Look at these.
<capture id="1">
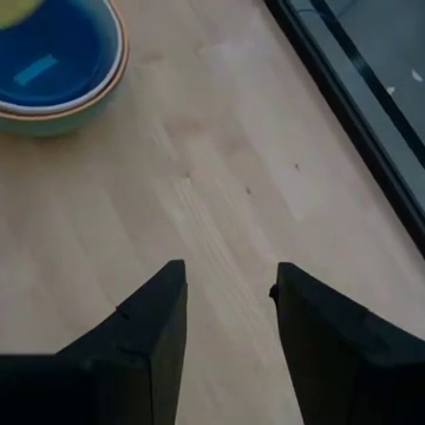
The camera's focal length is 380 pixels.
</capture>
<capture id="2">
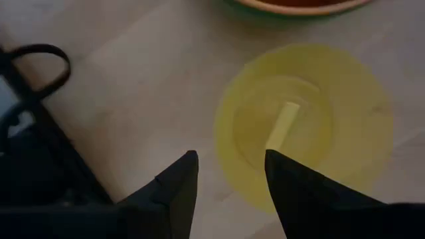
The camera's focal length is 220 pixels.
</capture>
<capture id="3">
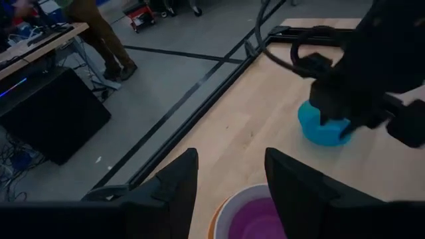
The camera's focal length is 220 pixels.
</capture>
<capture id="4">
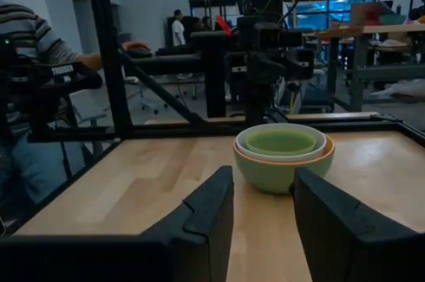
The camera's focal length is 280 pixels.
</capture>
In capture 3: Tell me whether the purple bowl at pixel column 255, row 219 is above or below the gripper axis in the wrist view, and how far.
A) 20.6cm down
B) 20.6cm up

A)

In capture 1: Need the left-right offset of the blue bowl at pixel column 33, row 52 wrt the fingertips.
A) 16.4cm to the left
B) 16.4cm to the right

A)

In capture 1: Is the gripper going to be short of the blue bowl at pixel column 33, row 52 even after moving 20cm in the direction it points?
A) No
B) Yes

B)

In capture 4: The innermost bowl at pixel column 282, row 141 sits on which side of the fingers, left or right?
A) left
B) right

B)

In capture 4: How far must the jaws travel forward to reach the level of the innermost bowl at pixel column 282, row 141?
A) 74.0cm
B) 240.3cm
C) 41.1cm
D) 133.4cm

C)

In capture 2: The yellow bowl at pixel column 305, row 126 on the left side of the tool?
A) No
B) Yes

A)

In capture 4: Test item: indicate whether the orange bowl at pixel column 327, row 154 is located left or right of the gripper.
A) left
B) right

B)

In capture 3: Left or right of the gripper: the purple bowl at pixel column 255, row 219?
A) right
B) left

A)

